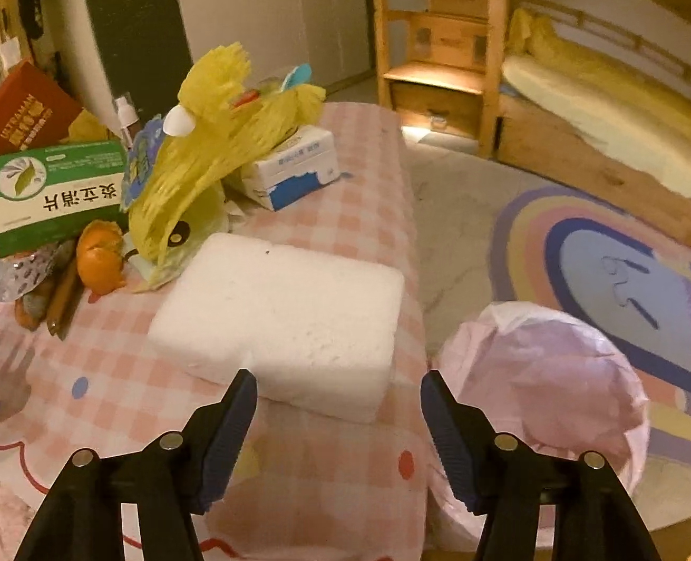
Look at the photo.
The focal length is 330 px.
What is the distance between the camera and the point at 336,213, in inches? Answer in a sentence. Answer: The camera is separated from the point at 336,213 by 8.8 in.
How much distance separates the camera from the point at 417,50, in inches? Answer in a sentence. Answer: The camera is separated from the point at 417,50 by 49.0 in.
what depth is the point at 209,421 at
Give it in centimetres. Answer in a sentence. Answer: The z-distance from the camera to the point at 209,421 is 7.8 cm.
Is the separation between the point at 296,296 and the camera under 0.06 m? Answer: no
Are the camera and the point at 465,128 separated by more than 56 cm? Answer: yes
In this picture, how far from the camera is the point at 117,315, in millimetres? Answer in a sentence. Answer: The point at 117,315 appears at a camera distance of 171 mm.
